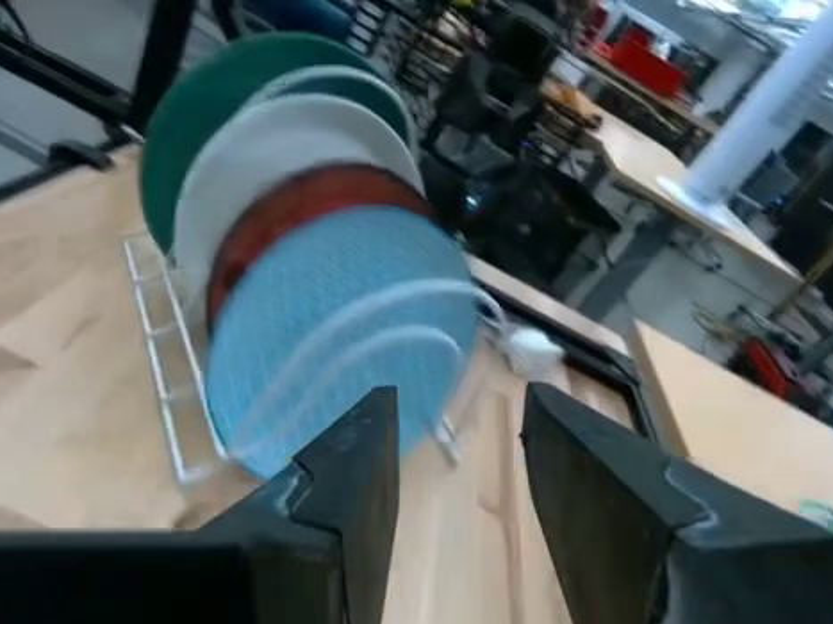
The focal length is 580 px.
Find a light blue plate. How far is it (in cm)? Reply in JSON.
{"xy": [370, 248], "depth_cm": 38.5}
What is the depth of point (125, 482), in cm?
37.7
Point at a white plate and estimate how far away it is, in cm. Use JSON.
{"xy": [295, 134], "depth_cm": 40.2}
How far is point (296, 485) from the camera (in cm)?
6.8
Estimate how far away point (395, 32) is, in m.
2.113
